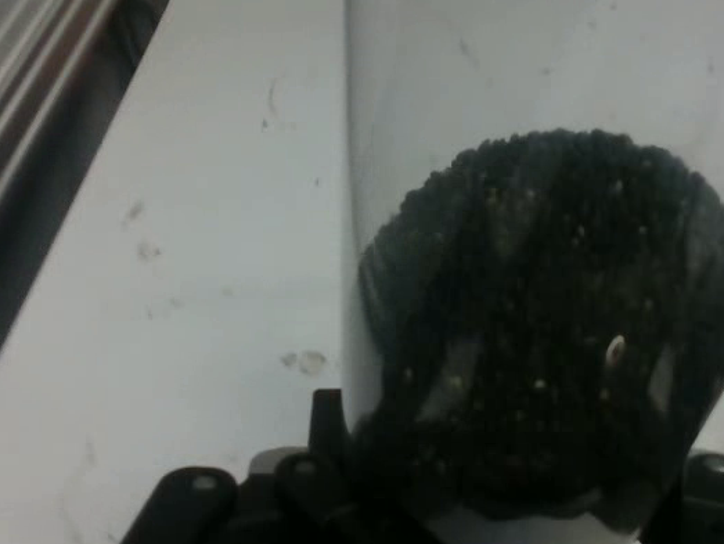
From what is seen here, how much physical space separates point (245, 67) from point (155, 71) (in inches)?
2.54

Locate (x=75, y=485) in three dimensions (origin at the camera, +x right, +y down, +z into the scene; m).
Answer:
(-0.118, 0.088, 0.342)

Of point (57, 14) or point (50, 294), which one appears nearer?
point (50, 294)

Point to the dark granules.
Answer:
[551,345]

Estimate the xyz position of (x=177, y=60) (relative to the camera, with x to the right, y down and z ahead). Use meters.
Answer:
(-0.126, -0.145, 0.570)

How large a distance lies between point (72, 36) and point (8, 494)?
484mm

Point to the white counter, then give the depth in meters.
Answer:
(205, 292), 0.408 meters

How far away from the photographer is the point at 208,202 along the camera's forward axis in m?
0.457

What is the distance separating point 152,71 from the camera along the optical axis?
0.564 meters

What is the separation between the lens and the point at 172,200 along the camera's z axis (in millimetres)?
463

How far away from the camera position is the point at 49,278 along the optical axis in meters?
0.433

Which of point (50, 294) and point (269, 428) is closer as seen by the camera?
point (269, 428)

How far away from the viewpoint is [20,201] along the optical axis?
61.6cm

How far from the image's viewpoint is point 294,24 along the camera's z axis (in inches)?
22.74

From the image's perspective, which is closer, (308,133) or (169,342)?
(169,342)

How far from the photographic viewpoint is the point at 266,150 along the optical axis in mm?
483

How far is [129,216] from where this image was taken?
458 mm

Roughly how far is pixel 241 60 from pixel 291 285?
0.218m

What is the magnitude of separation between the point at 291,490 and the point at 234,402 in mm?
241

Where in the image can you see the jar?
(551,222)
